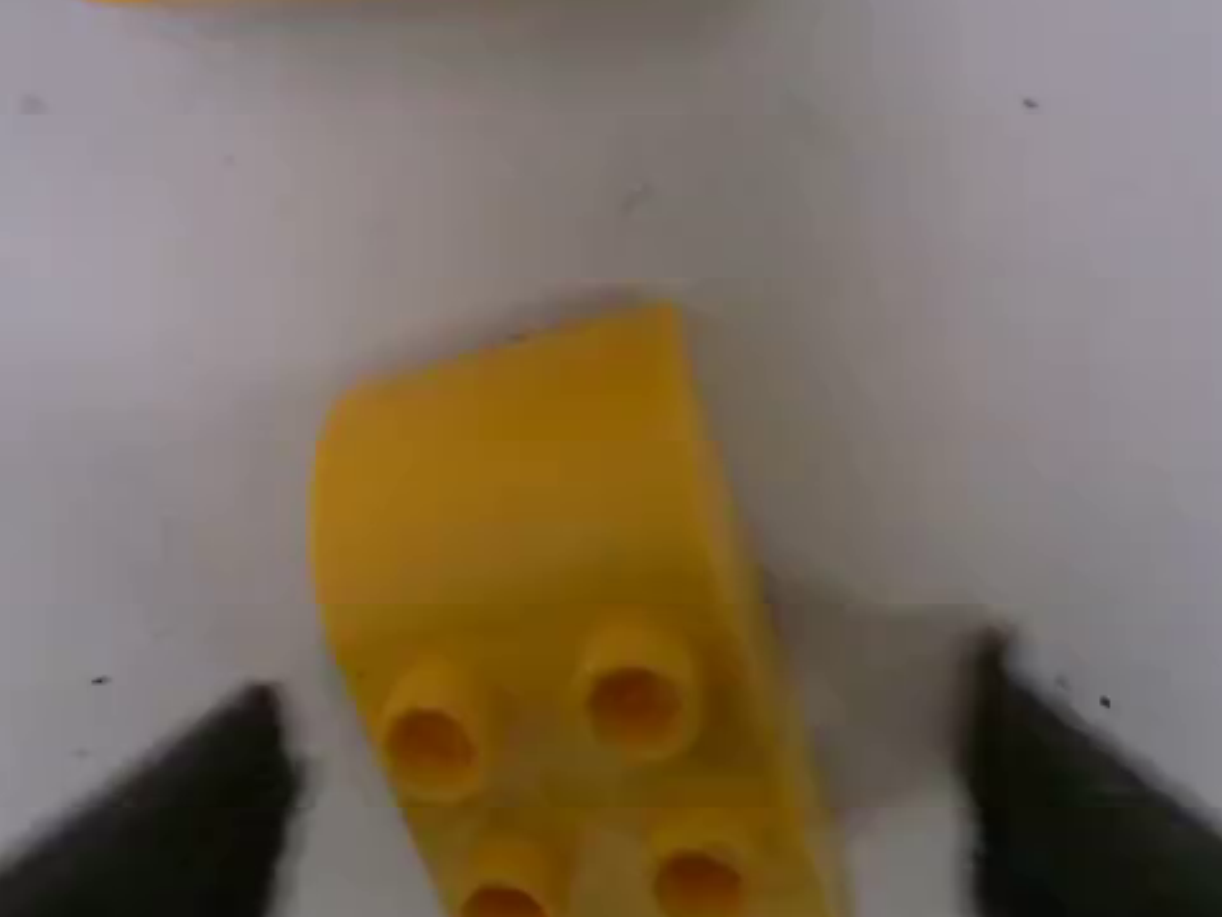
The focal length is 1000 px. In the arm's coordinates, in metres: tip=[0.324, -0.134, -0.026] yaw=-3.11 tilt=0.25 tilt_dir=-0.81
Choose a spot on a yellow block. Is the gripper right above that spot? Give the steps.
Yellow block: pixel (546, 620)
Spot straight below the gripper: (627, 729)
Gap right in the image ≈ -0.002 m
Gap up in the image ≈ 0.021 m
Image right, in the arm's axes = (cos(yaw), sin(yaw)) = (cos(-3.11), sin(-3.11)) = (-1.000, -0.032)
Image up, in the arm's axes = (-sin(yaw), cos(yaw)) = (0.032, -1.000)
Move = gap right * image right + gap up * image up = -0.002 * (-1.000, -0.032) + 0.021 * (0.032, -1.000) = (0.003, -0.021) m
New position = tip + move = (0.324, -0.134) + (0.003, -0.021) = (0.327, -0.155) m
Length of the move = sqrt(0.003^2 + (-0.021)^2) = 0.021 m
Lined up (within 0.02 m)? 0.021 >= 0.02, so no
